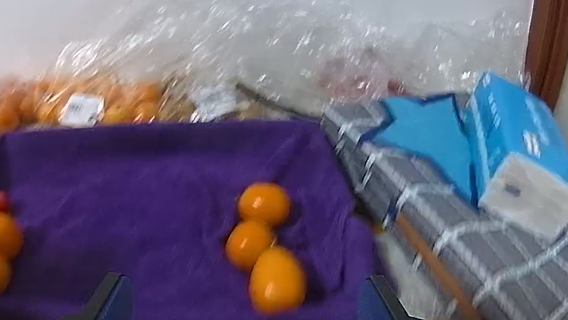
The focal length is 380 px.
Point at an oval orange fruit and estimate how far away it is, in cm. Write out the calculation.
Pixel: (277, 283)
Opposite edges: (250, 279), (306, 279)
Span in pixels = 306 - 250 = 56 px
True span ≈ 3.2 cm
Distance = focal length · true span / span in pixels = 380 · 3.2 / 56 = 21.7 cm
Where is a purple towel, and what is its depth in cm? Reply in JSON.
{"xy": [139, 202], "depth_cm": 30.8}
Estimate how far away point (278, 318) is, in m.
0.19
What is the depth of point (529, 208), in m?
0.23
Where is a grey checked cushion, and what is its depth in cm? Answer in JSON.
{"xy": [536, 302], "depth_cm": 18.2}
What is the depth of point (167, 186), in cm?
32.2
